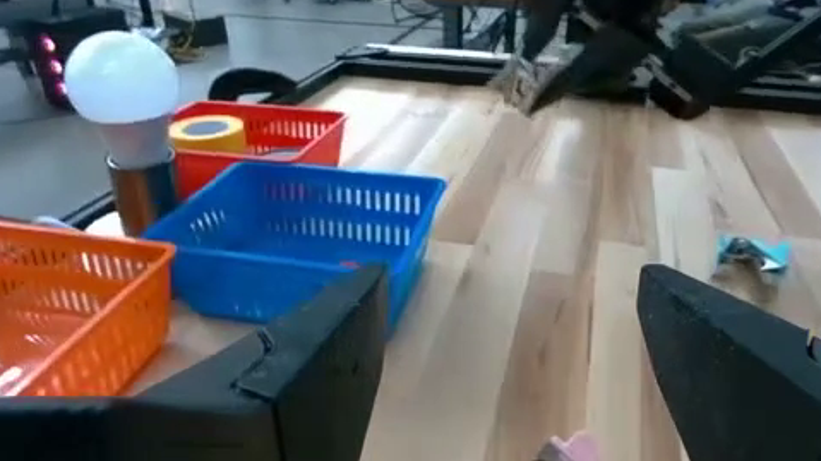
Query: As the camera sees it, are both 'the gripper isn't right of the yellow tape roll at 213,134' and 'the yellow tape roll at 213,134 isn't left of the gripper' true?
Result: No
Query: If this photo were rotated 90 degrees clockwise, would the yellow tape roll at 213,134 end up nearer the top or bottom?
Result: Top
